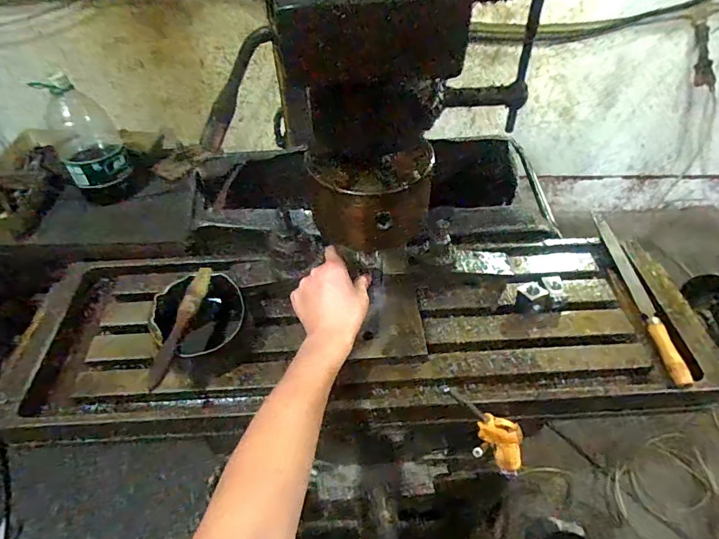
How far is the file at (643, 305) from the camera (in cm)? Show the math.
Edge pixels: (592, 213), (687, 386)
Actual span parallel to the image plane ≈ 25.1 cm
Span in pixels = √((687 - 592)² + (386 - 213)²) = 197 px
Focal length ≈ 440 px
Depth = focal length × actual span / span in pixels = 440 × 25.1 / 197 = 56.1 cm
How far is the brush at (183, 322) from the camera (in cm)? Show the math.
Edge pixels: (208, 267), (147, 388)
Actual span parallel to the image plane ≈ 14.7 cm
Span in pixels = √((208 - 147)² + (388 - 267)²) = 136 px
Depth = focal length × actual span / span in pixels = 440 × 14.7 / 136 = 47.6 cm
